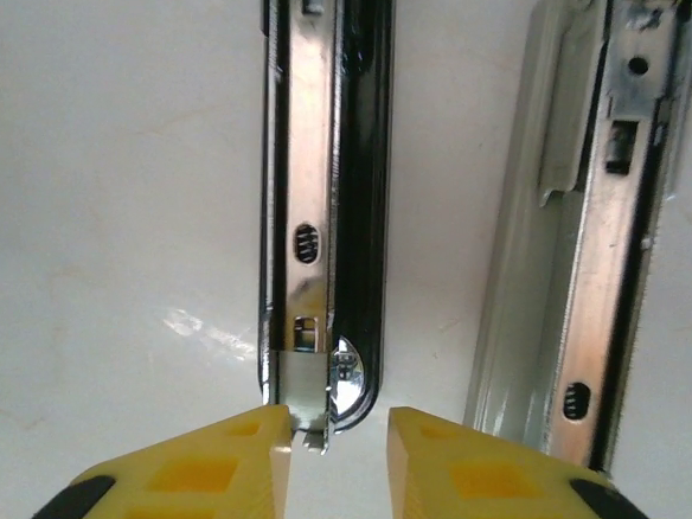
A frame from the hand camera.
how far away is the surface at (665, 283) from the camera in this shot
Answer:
4.9 in
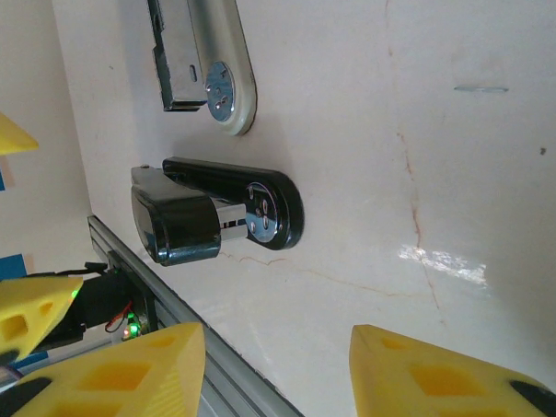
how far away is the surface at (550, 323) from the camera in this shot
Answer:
3.4 in
